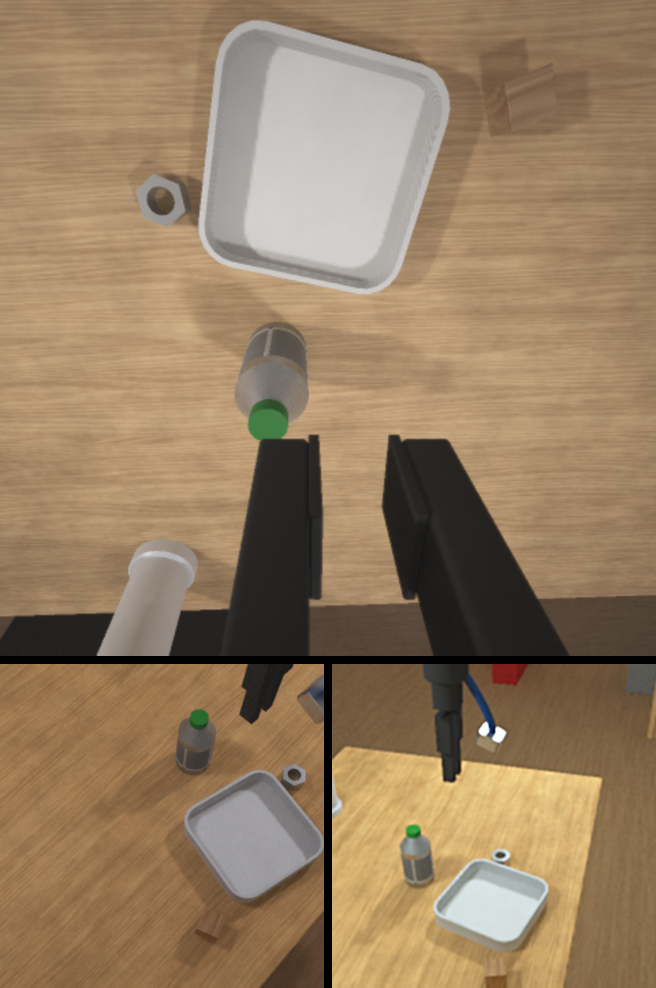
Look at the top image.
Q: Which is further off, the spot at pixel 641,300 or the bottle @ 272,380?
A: The spot at pixel 641,300.
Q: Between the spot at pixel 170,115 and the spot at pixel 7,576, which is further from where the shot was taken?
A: The spot at pixel 7,576.
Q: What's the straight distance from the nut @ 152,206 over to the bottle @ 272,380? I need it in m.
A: About 0.191 meters.
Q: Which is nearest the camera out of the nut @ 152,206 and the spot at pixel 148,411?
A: The nut @ 152,206.
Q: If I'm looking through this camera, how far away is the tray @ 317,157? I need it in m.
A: About 0.321 meters.
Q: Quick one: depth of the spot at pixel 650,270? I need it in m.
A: About 0.392 meters.
